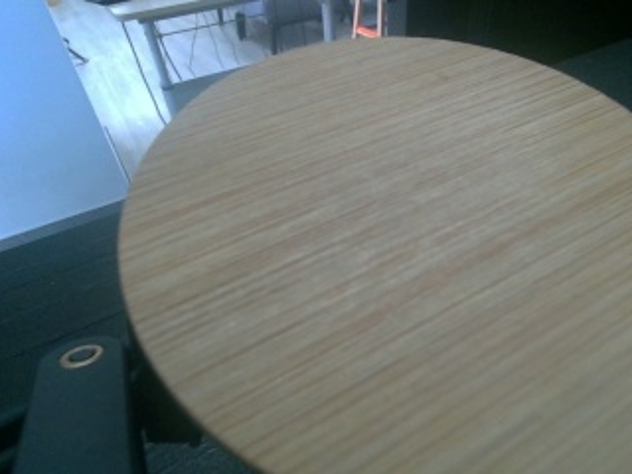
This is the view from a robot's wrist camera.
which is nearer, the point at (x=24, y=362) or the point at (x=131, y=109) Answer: The point at (x=24, y=362) is nearer.
